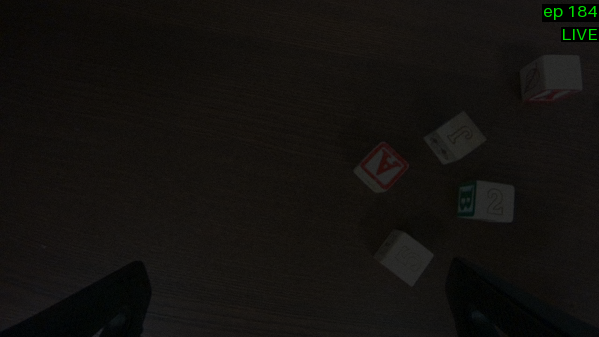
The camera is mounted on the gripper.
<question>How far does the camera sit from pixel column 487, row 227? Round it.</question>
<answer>27 cm.</answer>
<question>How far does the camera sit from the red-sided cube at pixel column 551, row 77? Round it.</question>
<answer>25 cm.</answer>
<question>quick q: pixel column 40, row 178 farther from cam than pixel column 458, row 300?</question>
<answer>Yes.</answer>
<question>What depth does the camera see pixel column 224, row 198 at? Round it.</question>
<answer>27 cm.</answer>
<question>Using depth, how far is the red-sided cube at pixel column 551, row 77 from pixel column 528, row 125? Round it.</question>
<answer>5 cm.</answer>
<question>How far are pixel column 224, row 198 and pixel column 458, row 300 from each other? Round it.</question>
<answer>22 cm.</answer>
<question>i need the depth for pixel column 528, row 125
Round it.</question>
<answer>28 cm.</answer>
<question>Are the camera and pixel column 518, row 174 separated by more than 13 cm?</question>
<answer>Yes.</answer>
